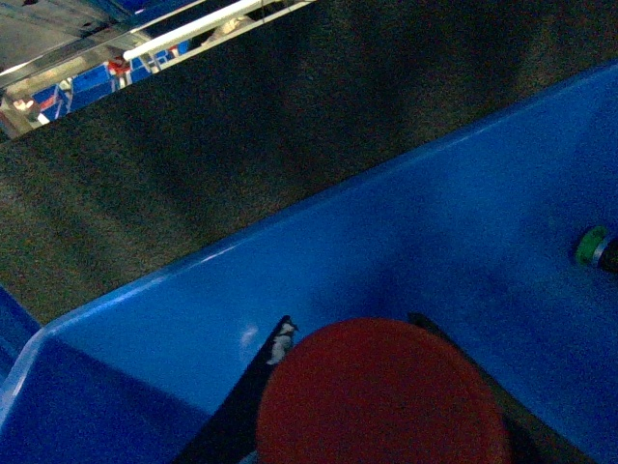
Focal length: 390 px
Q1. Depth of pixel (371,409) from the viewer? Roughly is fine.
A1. Estimated at 6 cm.

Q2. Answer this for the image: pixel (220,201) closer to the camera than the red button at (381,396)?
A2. no

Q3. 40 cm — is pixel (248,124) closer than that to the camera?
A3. yes

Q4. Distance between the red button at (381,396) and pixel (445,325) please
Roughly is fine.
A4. They're about 30 cm apart.

